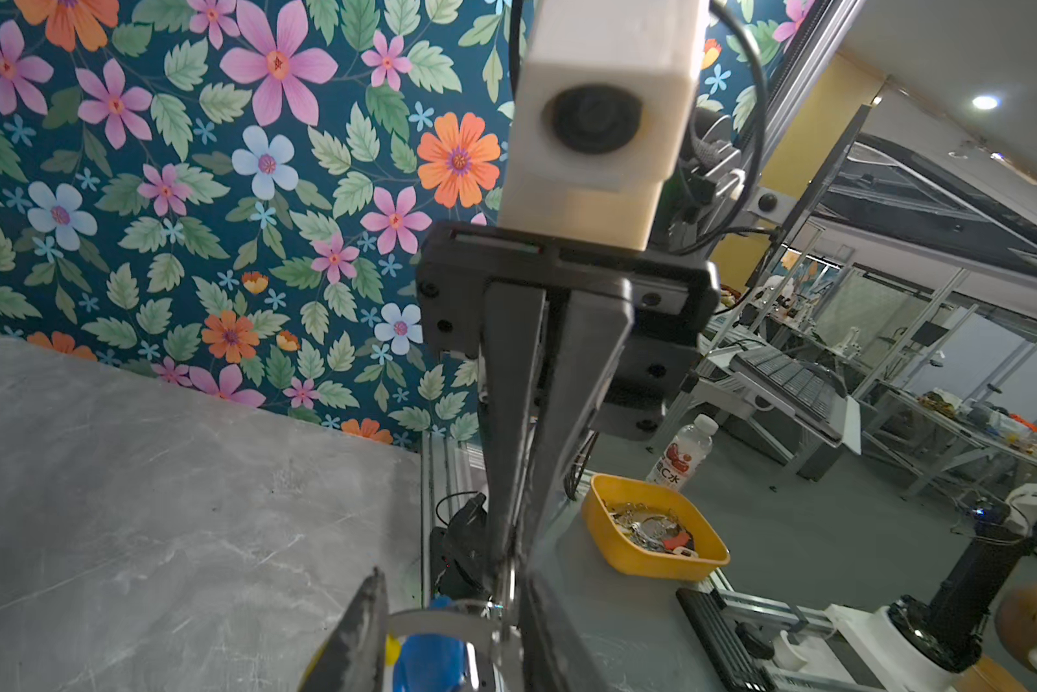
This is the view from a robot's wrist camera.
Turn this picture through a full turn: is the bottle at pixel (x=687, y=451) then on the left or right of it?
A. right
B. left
A.
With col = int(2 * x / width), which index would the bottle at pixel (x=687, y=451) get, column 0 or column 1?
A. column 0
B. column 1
B.
